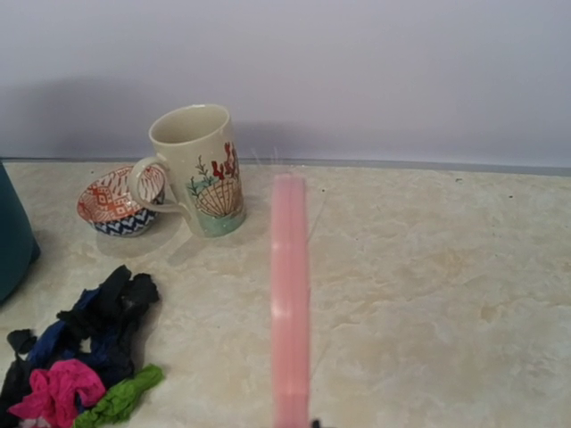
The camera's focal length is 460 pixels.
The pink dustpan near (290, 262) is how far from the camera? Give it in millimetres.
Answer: About 119 millimetres.
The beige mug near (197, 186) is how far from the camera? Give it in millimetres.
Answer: About 495 millimetres.
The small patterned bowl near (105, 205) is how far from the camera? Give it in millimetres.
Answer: About 591 millimetres.
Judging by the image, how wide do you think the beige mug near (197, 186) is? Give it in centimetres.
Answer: About 12.6 centimetres.
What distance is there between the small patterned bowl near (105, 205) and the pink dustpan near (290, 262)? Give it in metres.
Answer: About 0.529 metres.
